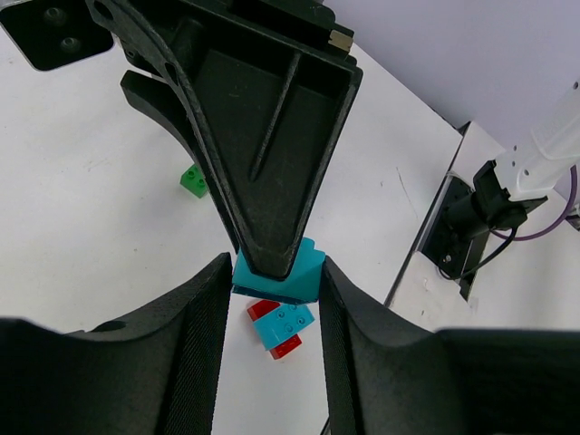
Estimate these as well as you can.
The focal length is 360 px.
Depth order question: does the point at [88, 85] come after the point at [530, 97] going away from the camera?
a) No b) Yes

a

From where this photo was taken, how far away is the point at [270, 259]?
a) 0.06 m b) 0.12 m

b

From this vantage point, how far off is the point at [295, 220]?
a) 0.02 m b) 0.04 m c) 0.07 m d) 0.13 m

d

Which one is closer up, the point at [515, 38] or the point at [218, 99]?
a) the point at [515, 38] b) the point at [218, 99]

b

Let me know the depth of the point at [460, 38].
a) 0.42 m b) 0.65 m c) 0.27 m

b

